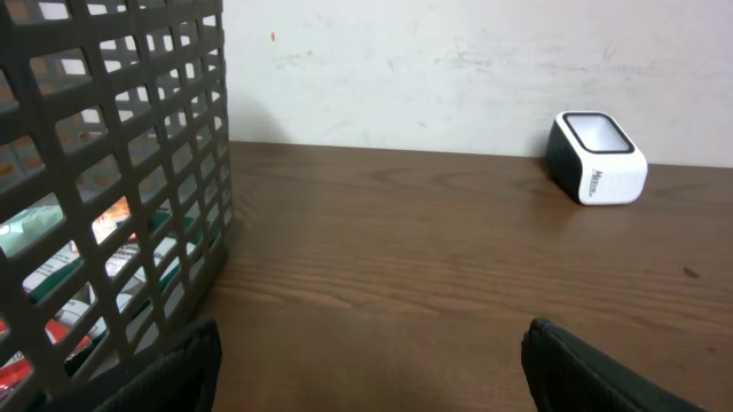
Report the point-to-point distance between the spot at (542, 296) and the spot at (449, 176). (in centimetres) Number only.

24.0

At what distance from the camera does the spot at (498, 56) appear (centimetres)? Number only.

53.2

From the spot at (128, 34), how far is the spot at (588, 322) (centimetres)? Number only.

37.2

